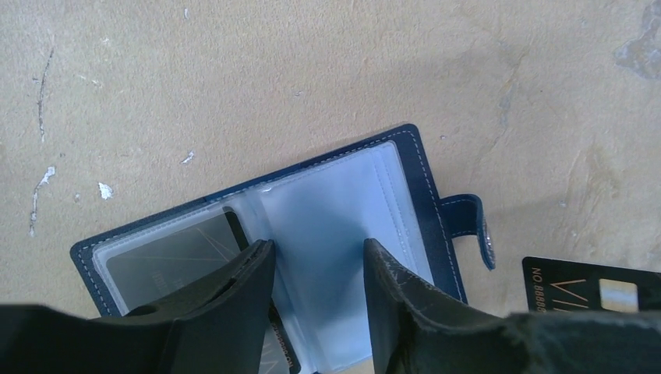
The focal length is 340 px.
**Measure the sideways offset of the black credit card at <570, 286> from the jaws. (Unit: inches) No need to be exact.**
Right: 3in.

